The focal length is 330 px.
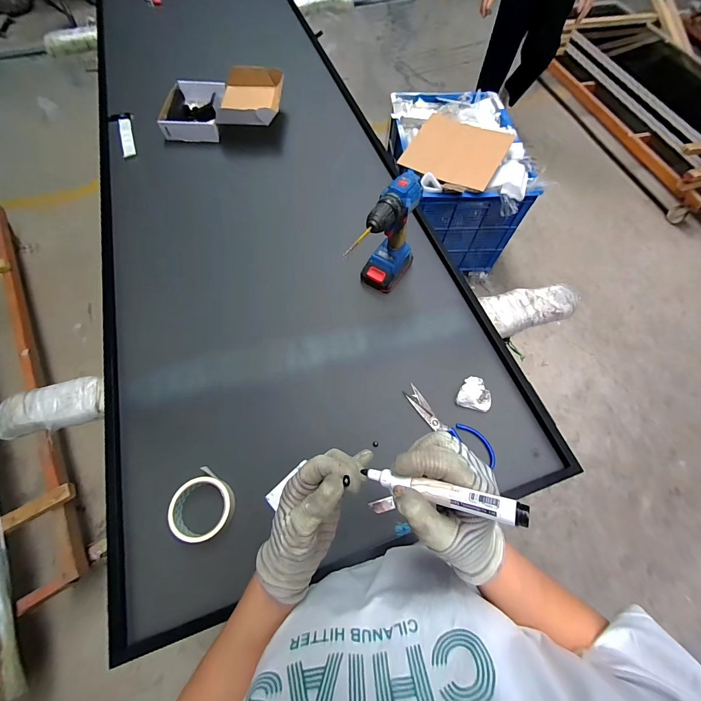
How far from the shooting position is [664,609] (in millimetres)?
1252

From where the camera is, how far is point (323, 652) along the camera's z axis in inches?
10.44

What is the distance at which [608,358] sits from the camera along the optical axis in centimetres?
171.6

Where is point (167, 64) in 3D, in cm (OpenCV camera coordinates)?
(-67.2, -104.8, 120.1)

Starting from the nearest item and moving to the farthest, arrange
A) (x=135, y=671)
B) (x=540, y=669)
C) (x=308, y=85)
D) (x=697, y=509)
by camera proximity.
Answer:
1. (x=540, y=669)
2. (x=308, y=85)
3. (x=135, y=671)
4. (x=697, y=509)

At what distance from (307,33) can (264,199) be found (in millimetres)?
770

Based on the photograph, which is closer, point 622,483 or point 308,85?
point 308,85

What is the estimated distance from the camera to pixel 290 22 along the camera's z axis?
4.378 ft

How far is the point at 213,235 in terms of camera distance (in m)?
1.027

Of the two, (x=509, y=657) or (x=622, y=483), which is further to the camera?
(x=622, y=483)

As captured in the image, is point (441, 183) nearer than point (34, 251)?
Yes

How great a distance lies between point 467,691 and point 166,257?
100.1 centimetres

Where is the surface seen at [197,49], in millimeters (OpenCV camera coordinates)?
(-592, -1163, 1265)

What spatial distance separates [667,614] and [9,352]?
3.155 m

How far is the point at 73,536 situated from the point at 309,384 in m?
1.144

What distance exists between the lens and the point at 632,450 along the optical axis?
150.2cm

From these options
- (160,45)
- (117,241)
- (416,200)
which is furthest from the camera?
(160,45)

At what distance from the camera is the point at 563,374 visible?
1664 mm

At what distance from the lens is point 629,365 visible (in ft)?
5.558

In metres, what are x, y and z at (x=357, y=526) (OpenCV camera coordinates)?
(0.016, 0.405, 0.753)

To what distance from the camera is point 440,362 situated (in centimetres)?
67.6

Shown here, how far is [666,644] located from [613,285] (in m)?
2.124

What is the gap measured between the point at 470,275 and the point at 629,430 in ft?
3.565
